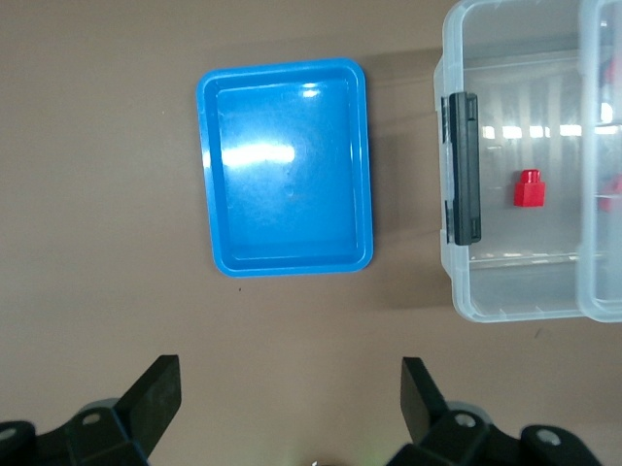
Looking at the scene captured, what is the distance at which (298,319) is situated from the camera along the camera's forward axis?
2.175 feet

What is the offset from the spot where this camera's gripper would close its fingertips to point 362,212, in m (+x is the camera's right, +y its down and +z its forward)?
(0.086, -0.102, 0.436)

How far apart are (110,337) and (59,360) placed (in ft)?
0.378

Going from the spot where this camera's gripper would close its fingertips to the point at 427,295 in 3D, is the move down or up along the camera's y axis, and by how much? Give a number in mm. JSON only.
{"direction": "down", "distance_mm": 37}

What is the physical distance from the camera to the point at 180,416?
70.8cm

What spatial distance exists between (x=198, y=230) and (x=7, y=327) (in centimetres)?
42.0

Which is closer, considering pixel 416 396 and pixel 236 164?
pixel 416 396

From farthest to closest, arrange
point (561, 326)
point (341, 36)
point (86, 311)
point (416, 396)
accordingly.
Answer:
point (86, 311), point (561, 326), point (341, 36), point (416, 396)

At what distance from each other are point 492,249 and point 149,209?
0.583 m

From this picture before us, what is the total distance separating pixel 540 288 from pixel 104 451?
59.7 cm

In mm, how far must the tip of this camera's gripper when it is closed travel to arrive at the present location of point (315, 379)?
550

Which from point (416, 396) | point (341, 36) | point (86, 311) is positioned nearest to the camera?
point (416, 396)

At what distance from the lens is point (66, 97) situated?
24.68 inches

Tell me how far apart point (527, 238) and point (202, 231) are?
54.1cm

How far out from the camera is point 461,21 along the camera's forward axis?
418 millimetres

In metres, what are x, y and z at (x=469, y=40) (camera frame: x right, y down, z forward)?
(0.210, -0.265, 0.503)

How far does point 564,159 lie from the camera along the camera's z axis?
587 millimetres

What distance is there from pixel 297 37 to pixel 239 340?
51.9 cm

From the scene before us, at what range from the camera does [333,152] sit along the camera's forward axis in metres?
0.614

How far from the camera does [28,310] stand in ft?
2.270

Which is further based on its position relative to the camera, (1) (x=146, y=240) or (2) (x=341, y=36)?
(1) (x=146, y=240)

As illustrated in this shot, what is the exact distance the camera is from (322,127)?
1.995 ft

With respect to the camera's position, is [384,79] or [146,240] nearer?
[384,79]

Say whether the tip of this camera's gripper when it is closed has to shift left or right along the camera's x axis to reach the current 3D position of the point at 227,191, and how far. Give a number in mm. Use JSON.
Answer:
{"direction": "left", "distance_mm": 135}

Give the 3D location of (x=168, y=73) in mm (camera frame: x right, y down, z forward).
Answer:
(-237, -268, 610)

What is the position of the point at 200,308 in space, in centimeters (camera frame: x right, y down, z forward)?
(-20.2, 12.7, 67.1)

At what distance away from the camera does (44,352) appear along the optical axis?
704 mm
